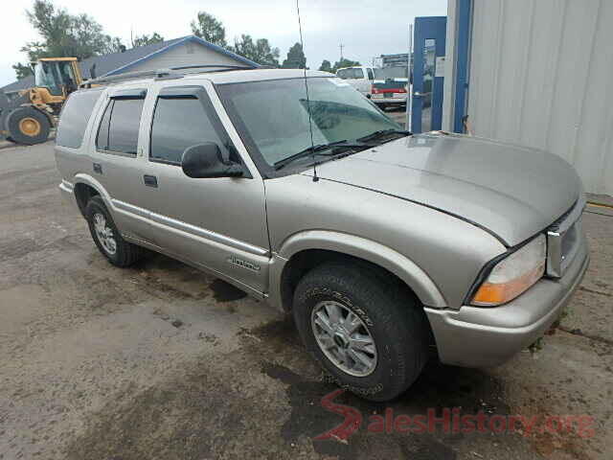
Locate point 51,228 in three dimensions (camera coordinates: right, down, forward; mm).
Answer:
(-3557, -20, 5914)

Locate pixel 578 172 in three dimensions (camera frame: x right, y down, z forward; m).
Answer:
(3.32, -0.71, 5.17)

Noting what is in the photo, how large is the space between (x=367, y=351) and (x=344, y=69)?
17.6 m

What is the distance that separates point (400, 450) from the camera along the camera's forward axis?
80.0 inches

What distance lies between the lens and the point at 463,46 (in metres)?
6.14

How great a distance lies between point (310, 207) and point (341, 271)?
363 mm

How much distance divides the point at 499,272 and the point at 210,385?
177cm

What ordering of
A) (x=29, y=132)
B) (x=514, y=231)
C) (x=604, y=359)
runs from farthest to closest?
1. (x=29, y=132)
2. (x=604, y=359)
3. (x=514, y=231)

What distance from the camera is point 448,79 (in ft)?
21.3

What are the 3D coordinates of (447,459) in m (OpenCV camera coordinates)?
(0.66, 1.06, 1.97)

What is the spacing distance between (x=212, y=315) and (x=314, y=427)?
1449 mm

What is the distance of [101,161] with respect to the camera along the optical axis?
3.78 meters

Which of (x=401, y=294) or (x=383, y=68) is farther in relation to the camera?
(x=383, y=68)

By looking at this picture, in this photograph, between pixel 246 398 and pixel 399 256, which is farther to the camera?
pixel 246 398

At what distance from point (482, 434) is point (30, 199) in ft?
27.6

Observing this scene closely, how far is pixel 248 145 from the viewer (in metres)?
2.52

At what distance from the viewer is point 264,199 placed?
240cm

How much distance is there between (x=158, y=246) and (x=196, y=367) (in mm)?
1203

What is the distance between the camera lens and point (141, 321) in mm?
3355

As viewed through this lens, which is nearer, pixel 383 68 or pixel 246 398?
pixel 246 398

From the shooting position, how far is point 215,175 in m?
2.45

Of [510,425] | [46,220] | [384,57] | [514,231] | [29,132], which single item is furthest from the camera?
[384,57]

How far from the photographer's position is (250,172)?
2.46m
